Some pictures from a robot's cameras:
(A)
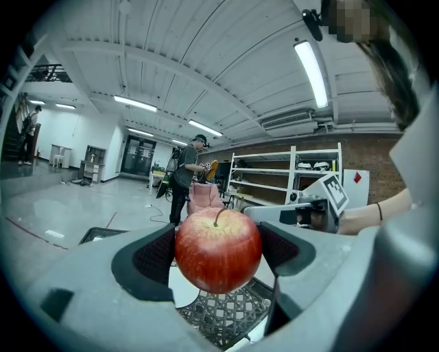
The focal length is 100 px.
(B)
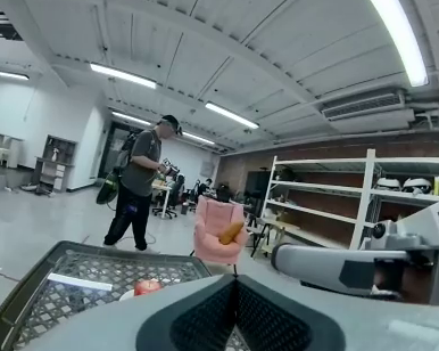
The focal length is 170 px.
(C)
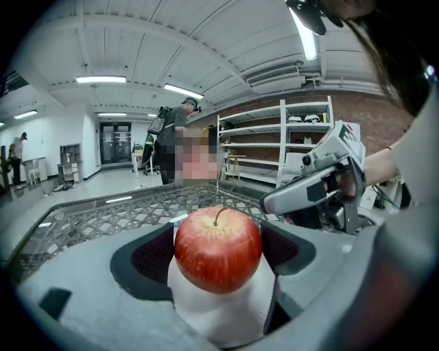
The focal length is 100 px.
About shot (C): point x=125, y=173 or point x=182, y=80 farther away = Point x=125, y=173
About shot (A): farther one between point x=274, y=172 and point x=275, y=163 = Point x=275, y=163
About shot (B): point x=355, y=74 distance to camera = 1.81 m
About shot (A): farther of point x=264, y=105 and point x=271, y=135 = Point x=271, y=135
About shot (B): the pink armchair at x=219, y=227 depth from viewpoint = 2.27 m
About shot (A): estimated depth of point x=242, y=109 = 2.32 m
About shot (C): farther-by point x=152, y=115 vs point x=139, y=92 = 1.54 m
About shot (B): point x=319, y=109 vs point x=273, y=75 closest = Point x=273, y=75
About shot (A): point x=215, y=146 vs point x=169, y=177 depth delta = 4.43 m
